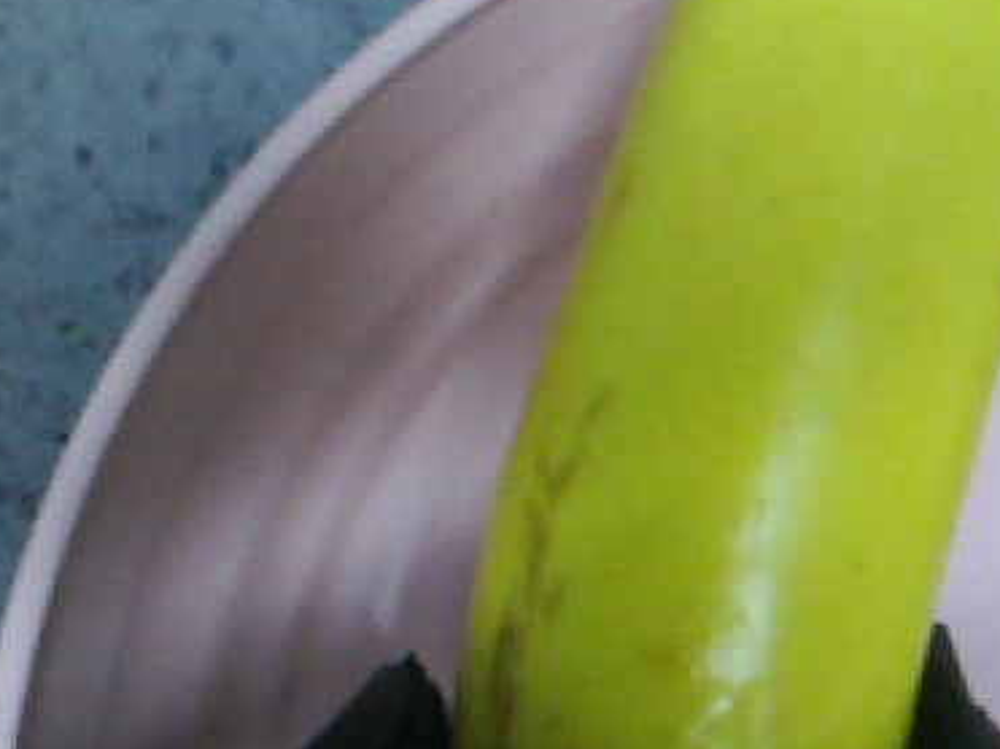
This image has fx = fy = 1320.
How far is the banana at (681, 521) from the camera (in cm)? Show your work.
Physical size ≈ 3.7 cm
Edges: (501, 486), (938, 572)
Size in the image = √((938 − 501)² + (572 − 486)²) = 445 px
Distance from the camera = focal length × physical size / size in the image = 1320 × 3.7 / 445 = 11.0 cm
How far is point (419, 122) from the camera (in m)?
0.13
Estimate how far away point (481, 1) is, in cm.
12.3
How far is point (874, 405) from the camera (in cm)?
10.6
